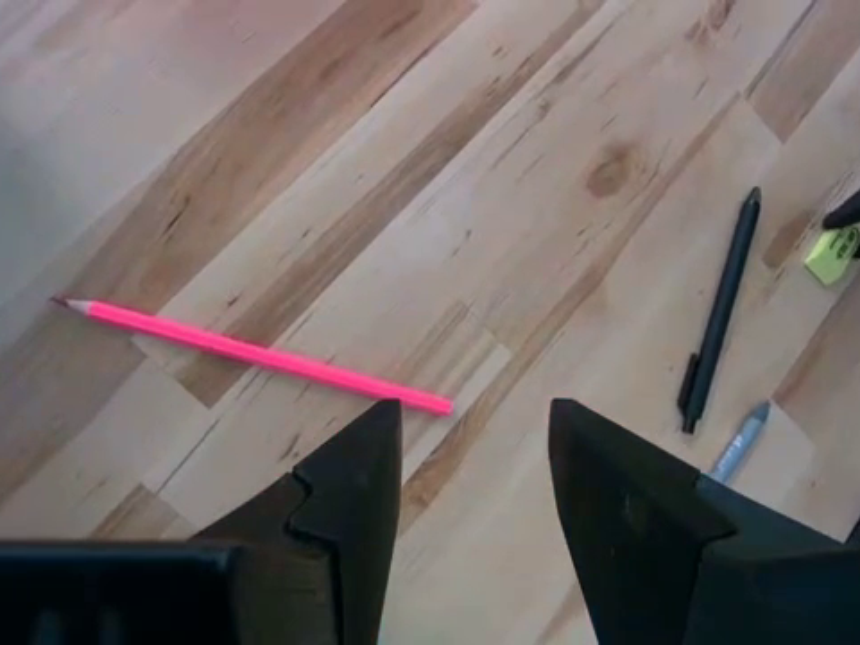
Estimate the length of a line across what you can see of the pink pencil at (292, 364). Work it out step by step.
Actual size ≈ 17.7 cm
Edge pixels: (54, 299), (452, 408)
Apparent size = √((452 - 54)² + (408 - 299)²) = 413 px
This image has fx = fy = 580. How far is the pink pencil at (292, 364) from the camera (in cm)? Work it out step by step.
Depth = focal length · actual size / apparent size = 580 · 17.7 / 413 = 24.9 cm
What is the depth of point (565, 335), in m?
0.298
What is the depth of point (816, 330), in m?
0.341
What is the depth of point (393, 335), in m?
0.275
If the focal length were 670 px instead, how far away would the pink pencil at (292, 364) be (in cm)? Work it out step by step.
Depth = focal length · actual size / apparent size = 670 · 17.7 / 413 = 28.7 cm
